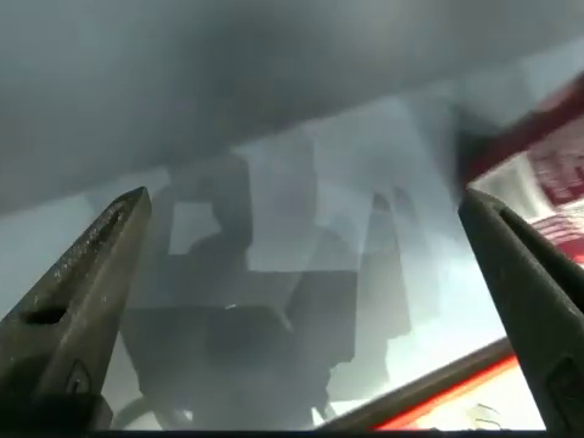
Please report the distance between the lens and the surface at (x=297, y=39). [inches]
7.3 in

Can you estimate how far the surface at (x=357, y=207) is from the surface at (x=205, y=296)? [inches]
2.8 in

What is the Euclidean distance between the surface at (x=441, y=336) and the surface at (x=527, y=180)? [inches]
2.6 in

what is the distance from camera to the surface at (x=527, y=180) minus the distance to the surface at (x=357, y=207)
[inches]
-1.0 in

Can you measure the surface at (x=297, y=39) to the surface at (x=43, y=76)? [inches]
4.4 in

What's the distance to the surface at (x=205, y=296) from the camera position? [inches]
5.8 in

